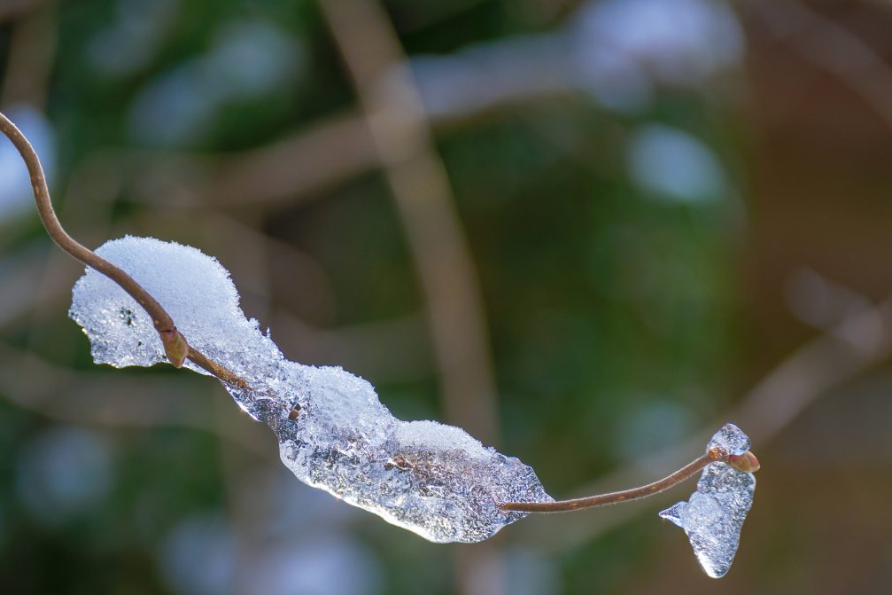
* **the ice-covered bud located at (715, 515) major axis length:** 23mm
* **the ice-covered bud located at (715, 515) span across:** 12mm
* **the clear ice chunk located at (307, 403) vs the thin lower twig located at (640, 490) bigger:** the clear ice chunk
* **distance the clear ice chunk located at (307, 403) to the ice-covered bud located at (715, 515):** 66mm
* **the ice-covered bud located at (715, 515) distance from viewpoint:** 248mm
* **distance camera to the thin lower twig located at (640, 490):** 227mm
